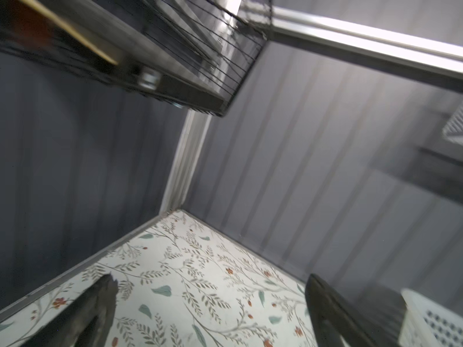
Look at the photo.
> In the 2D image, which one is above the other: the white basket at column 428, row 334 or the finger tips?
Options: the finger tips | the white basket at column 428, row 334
the finger tips
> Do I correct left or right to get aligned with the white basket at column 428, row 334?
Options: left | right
right
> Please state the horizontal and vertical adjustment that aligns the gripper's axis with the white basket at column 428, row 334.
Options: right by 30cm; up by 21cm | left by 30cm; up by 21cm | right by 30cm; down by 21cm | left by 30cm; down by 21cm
right by 30cm; down by 21cm
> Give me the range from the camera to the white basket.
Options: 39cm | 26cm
26cm
